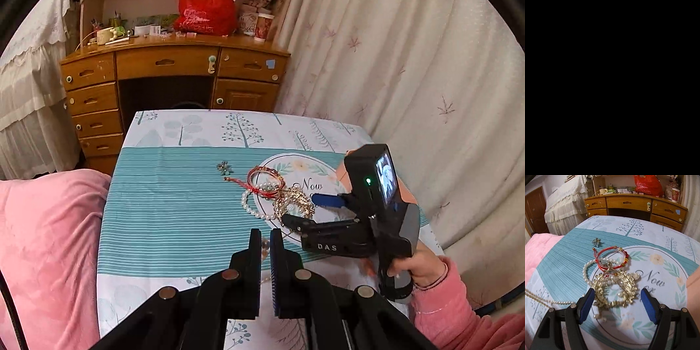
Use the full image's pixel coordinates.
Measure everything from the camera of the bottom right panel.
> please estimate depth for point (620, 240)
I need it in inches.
I'd say 8 in.
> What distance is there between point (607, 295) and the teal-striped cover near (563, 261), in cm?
Around 15 cm.
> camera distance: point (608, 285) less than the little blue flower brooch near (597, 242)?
Yes.
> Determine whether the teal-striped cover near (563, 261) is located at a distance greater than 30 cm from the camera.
No.
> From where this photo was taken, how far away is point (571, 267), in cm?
Roughly 17 cm from the viewpoint.
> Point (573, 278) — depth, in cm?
Looks like 15 cm.
